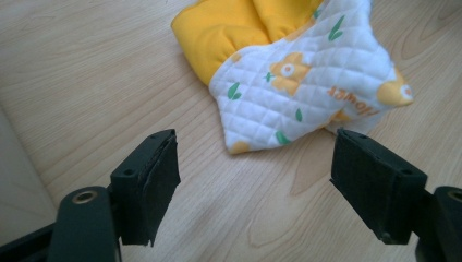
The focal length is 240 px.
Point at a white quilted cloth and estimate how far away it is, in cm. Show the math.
Pixel: (303, 84)
Edges: (223, 122), (384, 49)
Span in the image = sqrt((384 - 223)^2 + (122 - 49)^2) = 177 px
Real span: about 10.6 cm
Distance = focal length * real span / span in the image = 240 * 10.6 / 177 = 14.4 cm
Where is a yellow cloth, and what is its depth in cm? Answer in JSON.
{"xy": [218, 26], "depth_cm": 18.6}
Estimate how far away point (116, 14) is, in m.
0.244
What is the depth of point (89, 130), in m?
0.179
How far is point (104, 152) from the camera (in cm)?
17.1
